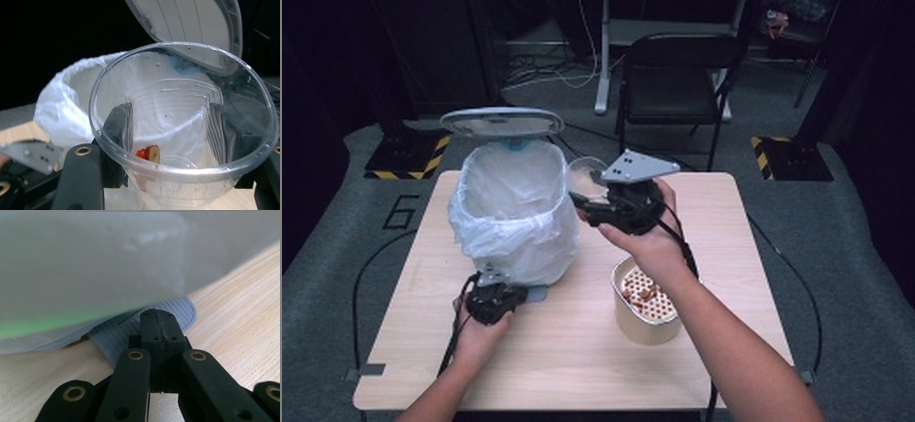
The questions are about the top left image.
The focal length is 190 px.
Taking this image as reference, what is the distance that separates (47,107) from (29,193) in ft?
0.626

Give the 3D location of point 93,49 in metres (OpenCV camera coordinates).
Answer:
(-0.278, -0.339, 1.179)

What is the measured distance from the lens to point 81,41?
1.117 metres

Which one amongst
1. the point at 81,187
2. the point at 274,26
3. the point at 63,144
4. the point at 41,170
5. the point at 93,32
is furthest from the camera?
the point at 274,26

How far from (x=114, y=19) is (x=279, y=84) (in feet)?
5.951

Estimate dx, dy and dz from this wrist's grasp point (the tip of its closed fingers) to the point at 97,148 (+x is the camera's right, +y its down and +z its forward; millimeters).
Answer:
(-33, 8, -39)

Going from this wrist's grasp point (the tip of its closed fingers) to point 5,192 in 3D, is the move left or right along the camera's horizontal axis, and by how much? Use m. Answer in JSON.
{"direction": "left", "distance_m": 0.056}

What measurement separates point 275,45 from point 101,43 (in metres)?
1.560

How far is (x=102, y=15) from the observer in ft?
3.551

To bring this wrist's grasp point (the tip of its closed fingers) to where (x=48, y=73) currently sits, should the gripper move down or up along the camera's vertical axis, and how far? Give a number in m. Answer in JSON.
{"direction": "up", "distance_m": 0.189}

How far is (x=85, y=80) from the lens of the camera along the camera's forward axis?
0.300 meters

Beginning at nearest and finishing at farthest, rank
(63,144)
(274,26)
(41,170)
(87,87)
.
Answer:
(63,144) < (41,170) < (87,87) < (274,26)

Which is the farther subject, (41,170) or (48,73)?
(48,73)

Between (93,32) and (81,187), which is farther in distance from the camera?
(93,32)

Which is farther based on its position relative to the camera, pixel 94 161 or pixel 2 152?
pixel 2 152

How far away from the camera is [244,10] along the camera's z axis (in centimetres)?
129.0

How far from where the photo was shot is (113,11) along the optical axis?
1.097 metres

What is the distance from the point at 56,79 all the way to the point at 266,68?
2.148 m

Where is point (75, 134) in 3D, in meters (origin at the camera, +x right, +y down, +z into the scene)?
(-0.064, 0.029, 0.195)

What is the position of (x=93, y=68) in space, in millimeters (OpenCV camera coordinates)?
(-72, -56, 299)

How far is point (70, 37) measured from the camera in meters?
1.078

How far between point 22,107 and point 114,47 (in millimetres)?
710

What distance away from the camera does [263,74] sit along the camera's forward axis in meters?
1.894

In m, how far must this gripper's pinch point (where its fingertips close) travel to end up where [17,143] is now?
0.227

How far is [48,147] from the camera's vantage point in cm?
28.5

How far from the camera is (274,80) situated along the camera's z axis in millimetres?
1921

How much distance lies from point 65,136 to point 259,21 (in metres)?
1.607
